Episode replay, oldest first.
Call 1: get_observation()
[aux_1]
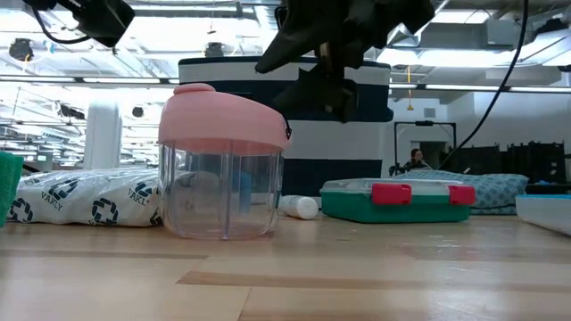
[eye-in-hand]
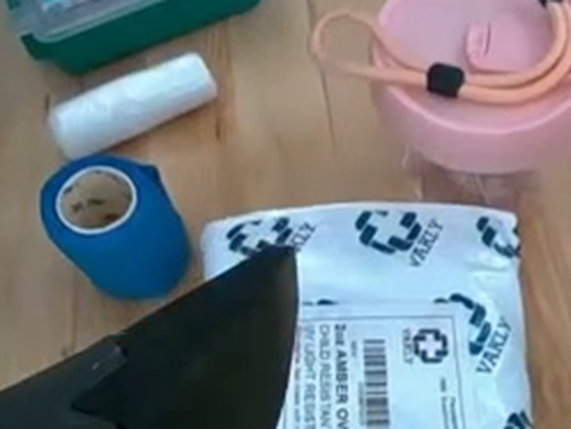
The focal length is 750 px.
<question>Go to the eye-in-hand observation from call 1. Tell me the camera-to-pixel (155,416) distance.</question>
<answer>Roughly 0.07m.</answer>
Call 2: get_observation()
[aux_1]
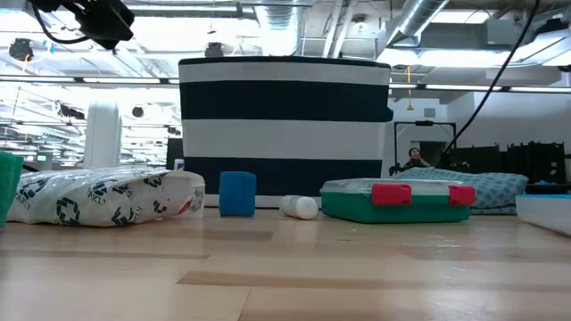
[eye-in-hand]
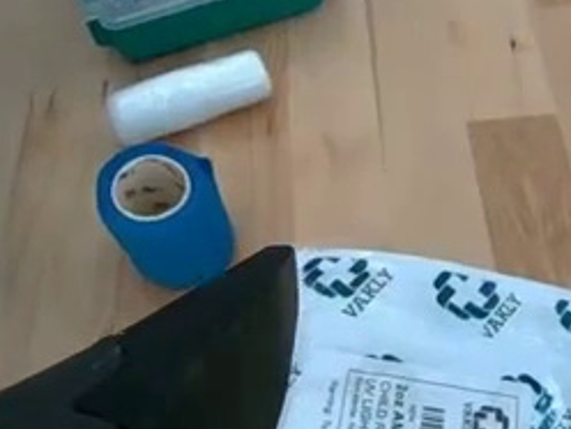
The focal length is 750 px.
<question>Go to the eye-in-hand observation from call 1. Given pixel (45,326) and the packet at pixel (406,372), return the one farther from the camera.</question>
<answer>Pixel (45,326) is deeper.</answer>
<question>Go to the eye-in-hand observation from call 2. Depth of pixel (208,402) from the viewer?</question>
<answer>That's 0.08m.</answer>
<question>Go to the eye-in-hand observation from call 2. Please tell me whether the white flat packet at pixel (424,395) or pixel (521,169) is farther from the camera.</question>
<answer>That would be pixel (521,169).</answer>
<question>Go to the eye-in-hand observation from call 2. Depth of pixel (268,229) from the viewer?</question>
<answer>0.35m, roughly.</answer>
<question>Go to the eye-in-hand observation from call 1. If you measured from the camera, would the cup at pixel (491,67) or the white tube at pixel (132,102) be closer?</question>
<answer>Should be the cup.</answer>
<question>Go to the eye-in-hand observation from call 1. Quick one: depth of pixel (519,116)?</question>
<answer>Depth: 0.25m.</answer>
